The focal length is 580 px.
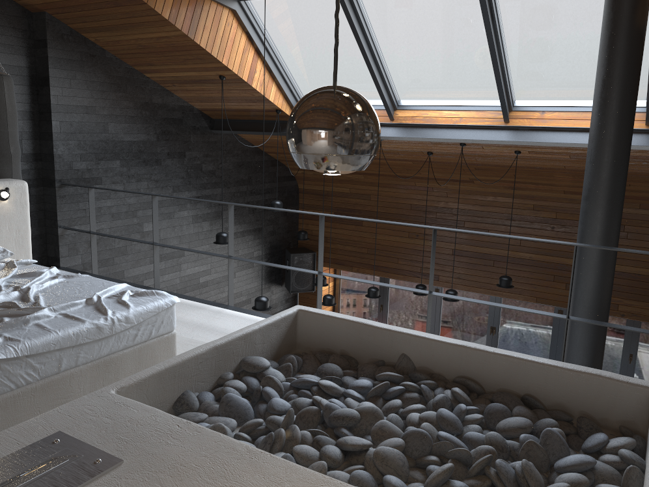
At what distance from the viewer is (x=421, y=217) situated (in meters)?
8.97

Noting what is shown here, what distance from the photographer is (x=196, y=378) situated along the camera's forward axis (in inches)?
99.8

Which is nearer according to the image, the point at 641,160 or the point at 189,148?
the point at 641,160

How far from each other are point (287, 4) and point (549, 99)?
2.86 meters

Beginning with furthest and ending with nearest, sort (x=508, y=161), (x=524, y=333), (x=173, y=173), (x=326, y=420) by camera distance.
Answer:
(x=524, y=333) > (x=173, y=173) > (x=508, y=161) > (x=326, y=420)

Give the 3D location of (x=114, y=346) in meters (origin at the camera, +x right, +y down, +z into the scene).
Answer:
(-1.04, 0.51, 2.85)

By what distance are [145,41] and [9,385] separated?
4.46 m

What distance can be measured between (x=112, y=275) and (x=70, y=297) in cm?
394

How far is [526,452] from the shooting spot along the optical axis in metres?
2.14

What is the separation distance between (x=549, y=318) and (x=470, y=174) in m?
2.60

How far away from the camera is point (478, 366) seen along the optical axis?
8.81 ft

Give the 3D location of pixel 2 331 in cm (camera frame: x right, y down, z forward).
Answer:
(-142, 39, 256)

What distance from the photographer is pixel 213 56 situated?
5914 mm

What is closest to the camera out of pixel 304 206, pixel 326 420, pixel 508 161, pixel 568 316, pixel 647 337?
pixel 326 420

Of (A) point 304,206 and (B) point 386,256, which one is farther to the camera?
(A) point 304,206

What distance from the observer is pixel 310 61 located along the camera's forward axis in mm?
6637

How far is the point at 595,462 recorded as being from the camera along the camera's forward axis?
2.03m

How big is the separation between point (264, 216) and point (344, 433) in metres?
7.29

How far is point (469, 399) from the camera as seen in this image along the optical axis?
2.50 m

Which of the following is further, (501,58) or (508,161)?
(508,161)

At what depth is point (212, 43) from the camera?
587 cm

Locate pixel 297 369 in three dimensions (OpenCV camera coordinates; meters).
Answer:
(-0.14, 0.63, 2.90)

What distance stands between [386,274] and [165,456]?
7.86m
